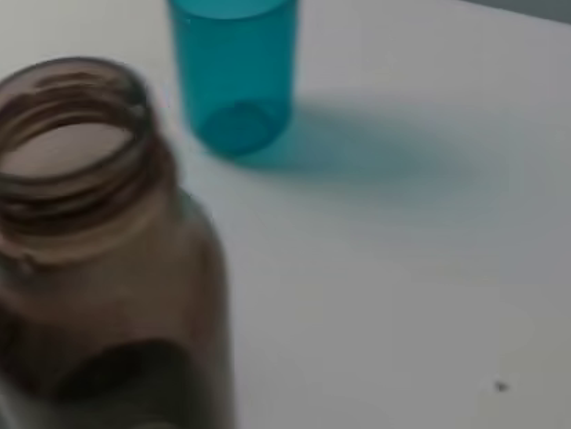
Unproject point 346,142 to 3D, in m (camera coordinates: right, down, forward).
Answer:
(0.033, -0.039, 0.459)

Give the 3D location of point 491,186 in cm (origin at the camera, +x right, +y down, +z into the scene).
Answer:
(10.5, -1.4, 43.7)

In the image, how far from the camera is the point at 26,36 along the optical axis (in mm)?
515

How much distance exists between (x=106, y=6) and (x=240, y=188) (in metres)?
0.181

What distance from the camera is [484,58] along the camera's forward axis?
502 millimetres

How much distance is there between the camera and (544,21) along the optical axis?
1.712 ft

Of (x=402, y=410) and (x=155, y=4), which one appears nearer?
(x=402, y=410)

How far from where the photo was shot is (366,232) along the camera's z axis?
0.419 metres

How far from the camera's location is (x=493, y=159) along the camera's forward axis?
450 mm

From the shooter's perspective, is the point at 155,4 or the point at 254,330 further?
the point at 155,4

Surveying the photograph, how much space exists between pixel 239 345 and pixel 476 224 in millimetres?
134

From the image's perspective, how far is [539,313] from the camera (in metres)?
0.388

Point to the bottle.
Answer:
(104, 298)

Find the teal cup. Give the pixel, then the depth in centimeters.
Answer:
[235, 48], 40.1 centimeters

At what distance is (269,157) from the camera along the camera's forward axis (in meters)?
0.451

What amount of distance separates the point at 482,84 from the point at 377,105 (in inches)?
2.45

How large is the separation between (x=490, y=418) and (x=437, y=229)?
0.326ft

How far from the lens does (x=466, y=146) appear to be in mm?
456
